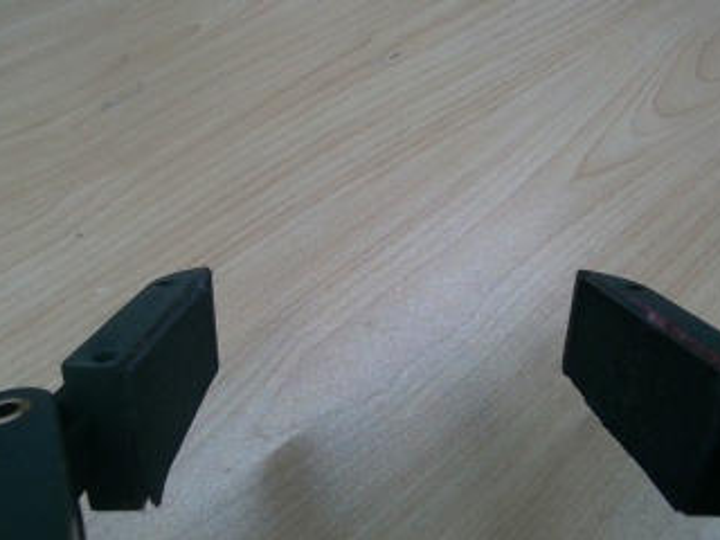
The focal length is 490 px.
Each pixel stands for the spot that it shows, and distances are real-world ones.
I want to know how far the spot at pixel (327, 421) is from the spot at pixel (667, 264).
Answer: 4.0 inches.
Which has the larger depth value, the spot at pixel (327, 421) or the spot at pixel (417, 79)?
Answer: The spot at pixel (417, 79).
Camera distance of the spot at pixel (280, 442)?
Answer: 4.6 inches.
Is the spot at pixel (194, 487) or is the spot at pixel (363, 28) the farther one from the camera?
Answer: The spot at pixel (363, 28).
